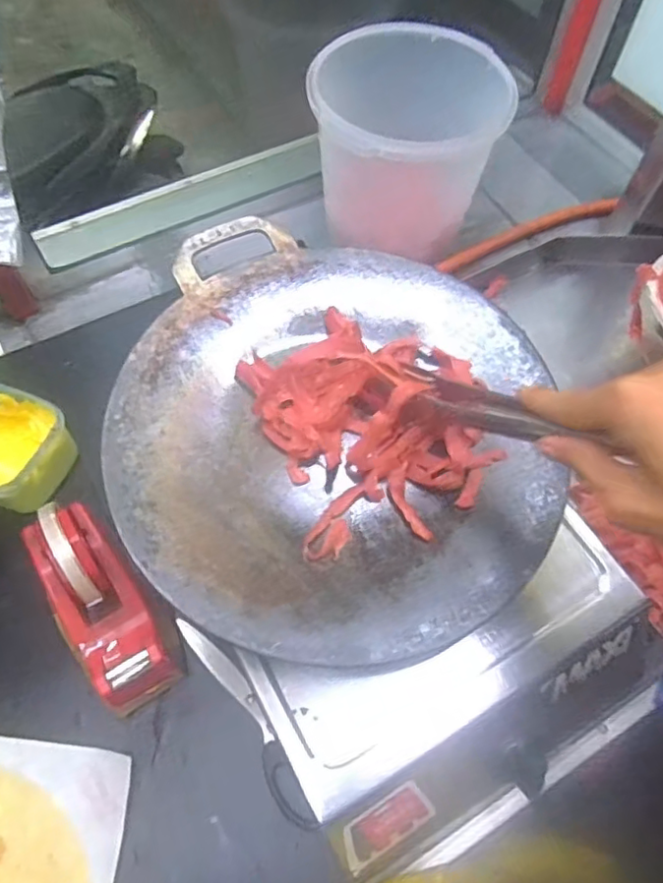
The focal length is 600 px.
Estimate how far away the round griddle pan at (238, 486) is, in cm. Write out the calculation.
Edges: (101, 477), (570, 477)
True span ≈ 35.5 cm
Apparent span = 570 − 101 = 469 px
Depth = focal length × true span / apparent span = 600 × 35.5 / 469 = 45.4 cm
